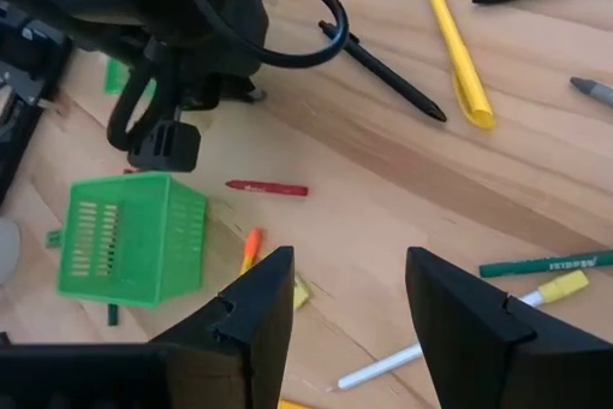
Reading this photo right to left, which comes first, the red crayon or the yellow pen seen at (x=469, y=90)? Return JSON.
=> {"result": "the yellow pen"}
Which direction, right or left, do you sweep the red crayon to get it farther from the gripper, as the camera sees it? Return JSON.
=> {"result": "left"}
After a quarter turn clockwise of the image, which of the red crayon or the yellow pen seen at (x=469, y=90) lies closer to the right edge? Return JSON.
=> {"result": "the yellow pen"}
